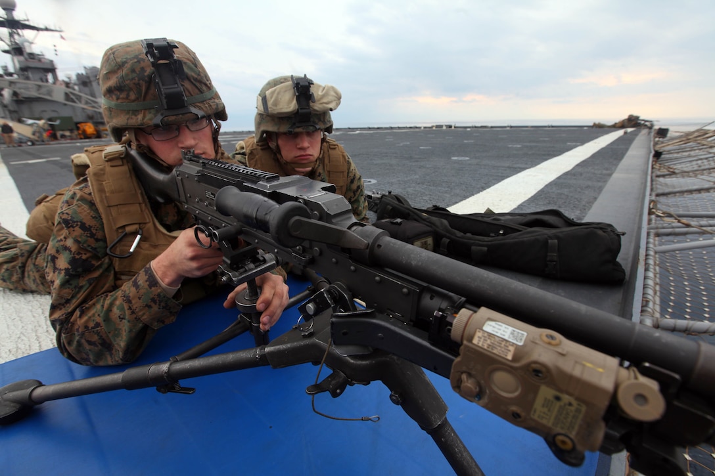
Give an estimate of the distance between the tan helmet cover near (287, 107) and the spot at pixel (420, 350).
Somewhere around 91.3 centimeters.

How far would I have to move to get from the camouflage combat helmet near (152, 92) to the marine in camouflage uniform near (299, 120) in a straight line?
~45.0 centimeters

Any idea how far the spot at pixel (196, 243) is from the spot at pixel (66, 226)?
I'd say 26.8 centimeters.

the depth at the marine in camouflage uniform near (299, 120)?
The marine in camouflage uniform near (299, 120) sits about 119.6 centimeters away.

